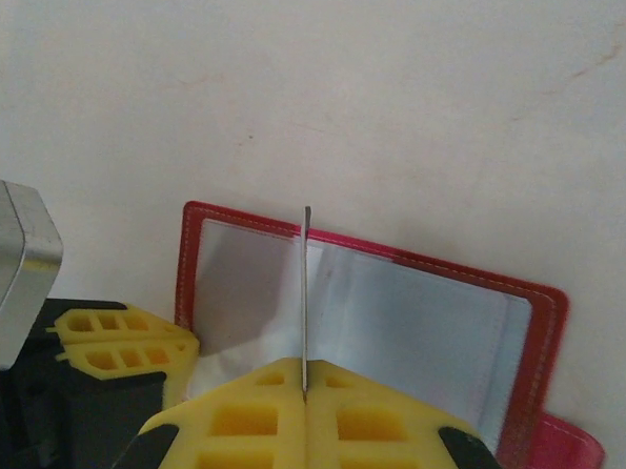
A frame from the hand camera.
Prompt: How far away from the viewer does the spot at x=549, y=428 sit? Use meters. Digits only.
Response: 0.14

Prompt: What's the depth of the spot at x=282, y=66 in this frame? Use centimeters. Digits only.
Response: 19

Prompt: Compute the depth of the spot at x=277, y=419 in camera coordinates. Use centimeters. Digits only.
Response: 7

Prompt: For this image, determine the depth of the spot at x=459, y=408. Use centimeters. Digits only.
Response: 15

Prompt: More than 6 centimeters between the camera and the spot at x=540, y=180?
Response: yes

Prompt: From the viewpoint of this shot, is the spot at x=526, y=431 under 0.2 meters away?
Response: yes

